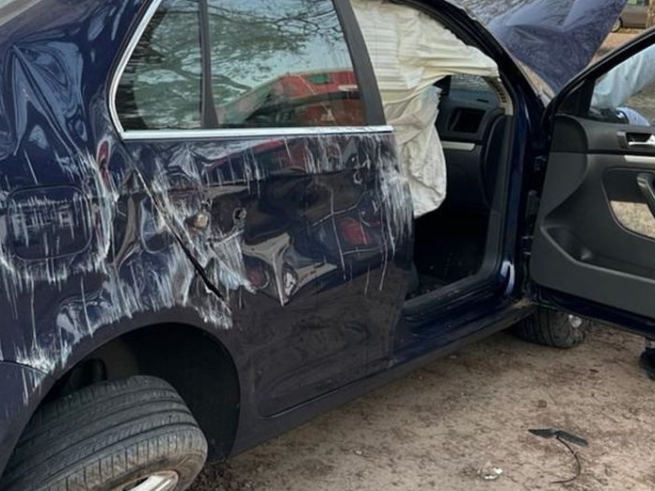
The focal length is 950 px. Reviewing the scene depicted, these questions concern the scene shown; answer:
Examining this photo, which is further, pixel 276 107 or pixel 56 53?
pixel 276 107

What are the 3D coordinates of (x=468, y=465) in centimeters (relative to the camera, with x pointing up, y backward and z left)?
(-71, -318, -45)

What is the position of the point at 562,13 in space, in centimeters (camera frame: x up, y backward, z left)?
(110, -477, -109)

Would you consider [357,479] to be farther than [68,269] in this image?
Yes

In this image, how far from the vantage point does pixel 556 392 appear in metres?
3.84

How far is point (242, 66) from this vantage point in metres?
2.42

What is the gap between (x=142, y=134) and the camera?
208cm

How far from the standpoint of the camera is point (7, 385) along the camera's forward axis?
1767 millimetres

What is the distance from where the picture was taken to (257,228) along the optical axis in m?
2.37

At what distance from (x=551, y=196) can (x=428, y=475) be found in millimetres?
1204

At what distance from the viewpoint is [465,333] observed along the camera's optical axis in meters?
3.43

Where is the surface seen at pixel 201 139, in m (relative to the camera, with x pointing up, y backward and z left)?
(0.25, -2.22, 0.30)

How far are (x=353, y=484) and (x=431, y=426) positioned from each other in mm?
536

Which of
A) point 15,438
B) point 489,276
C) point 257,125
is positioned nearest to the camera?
point 15,438

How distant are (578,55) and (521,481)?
233 cm

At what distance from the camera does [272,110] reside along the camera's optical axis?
8.13 ft

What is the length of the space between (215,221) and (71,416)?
563 mm

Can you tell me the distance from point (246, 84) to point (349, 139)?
0.41 meters

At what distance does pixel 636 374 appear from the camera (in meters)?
4.11

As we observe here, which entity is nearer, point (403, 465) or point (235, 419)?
point (235, 419)

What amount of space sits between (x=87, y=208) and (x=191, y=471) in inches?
30.4

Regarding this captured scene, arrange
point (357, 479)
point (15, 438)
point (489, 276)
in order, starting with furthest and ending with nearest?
point (489, 276)
point (357, 479)
point (15, 438)

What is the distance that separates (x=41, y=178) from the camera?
1.82 m
